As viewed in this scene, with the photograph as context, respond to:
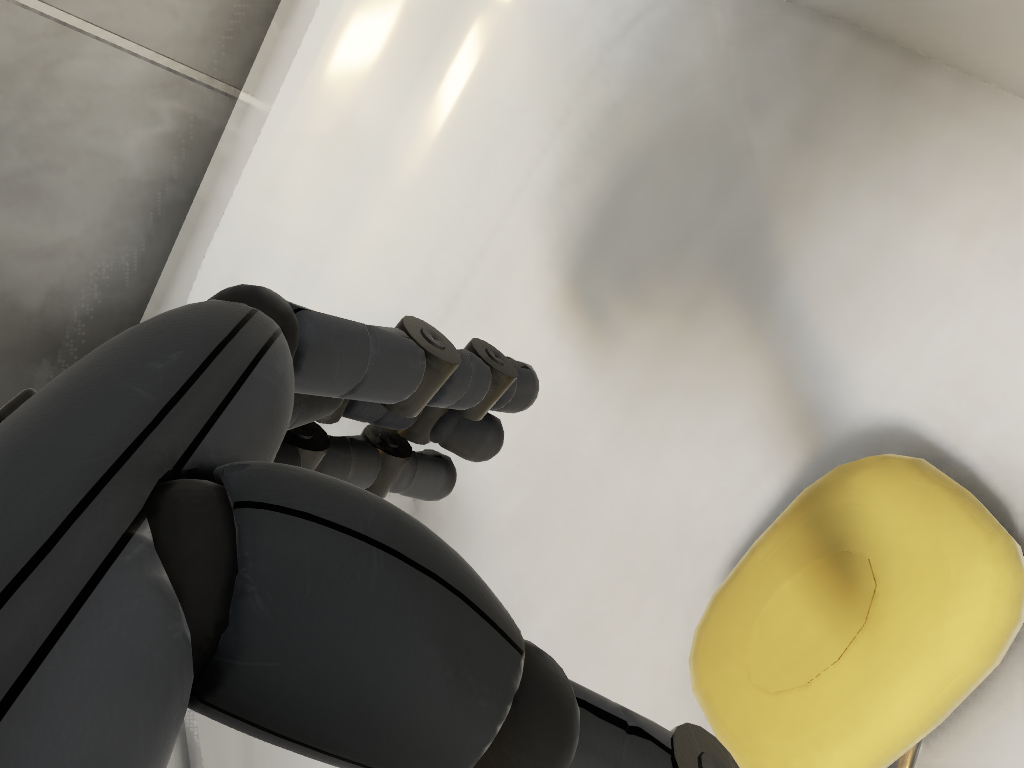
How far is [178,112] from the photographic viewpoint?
40.4cm

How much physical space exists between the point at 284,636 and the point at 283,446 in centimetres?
8.7

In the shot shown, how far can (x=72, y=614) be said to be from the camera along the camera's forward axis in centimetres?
6.4

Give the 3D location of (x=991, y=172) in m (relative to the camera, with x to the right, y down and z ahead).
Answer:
(0.112, -0.049, 0.202)

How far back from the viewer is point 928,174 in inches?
8.48

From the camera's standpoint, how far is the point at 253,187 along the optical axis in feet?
1.147

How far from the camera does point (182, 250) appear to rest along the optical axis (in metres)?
0.392

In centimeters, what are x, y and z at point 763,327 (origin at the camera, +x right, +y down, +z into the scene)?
(7.3, -1.6, 25.0)

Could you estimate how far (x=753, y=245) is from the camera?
260mm

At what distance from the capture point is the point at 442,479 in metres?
0.190

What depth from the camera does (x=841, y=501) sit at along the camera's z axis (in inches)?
7.53

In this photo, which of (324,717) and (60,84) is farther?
(60,84)

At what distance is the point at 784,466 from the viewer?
0.769 ft

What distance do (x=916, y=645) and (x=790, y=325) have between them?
0.099 metres

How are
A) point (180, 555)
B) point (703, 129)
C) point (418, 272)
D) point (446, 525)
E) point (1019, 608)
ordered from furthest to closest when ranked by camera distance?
point (418, 272)
point (446, 525)
point (703, 129)
point (1019, 608)
point (180, 555)

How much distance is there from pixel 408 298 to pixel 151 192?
0.502ft

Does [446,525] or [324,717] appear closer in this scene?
[324,717]

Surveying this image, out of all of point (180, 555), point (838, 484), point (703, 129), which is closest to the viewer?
point (180, 555)

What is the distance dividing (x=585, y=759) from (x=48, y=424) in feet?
0.215

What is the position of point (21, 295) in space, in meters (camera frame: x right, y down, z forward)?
(-0.242, -0.044, 0.426)

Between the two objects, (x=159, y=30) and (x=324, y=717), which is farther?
(x=159, y=30)

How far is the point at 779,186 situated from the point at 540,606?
15.5cm
